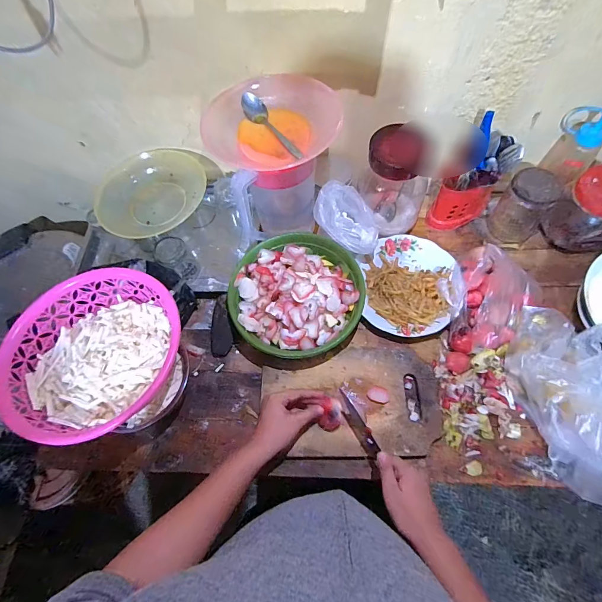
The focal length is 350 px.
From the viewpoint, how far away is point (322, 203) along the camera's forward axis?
661 mm

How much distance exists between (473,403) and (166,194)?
0.707 m

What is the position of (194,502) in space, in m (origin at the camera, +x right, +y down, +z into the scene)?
(-0.132, 0.249, 0.432)

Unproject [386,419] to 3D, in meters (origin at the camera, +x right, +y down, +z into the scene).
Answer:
(0.142, 0.196, 0.577)

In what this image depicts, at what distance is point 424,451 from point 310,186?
0.498m

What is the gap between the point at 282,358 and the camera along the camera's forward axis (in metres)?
0.610

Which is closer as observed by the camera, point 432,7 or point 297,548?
point 297,548

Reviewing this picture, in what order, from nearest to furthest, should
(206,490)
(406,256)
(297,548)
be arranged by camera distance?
1. (297,548)
2. (206,490)
3. (406,256)

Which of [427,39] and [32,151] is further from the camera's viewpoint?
[32,151]

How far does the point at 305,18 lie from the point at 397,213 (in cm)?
37.9

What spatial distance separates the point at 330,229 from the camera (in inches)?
26.10

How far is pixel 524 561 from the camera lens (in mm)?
1136

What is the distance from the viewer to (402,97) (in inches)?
23.90

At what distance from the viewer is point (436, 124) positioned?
2.120ft

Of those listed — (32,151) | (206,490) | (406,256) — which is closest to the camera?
(206,490)

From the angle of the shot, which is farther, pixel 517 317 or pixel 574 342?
pixel 517 317

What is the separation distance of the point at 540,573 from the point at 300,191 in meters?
1.415

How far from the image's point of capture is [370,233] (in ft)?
2.077

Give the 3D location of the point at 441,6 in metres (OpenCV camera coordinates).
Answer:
(0.198, -0.414, 0.491)

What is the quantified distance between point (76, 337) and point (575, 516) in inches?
61.76

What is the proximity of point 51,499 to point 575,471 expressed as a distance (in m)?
1.317

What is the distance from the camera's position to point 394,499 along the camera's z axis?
453 millimetres

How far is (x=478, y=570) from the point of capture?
113.6 centimetres
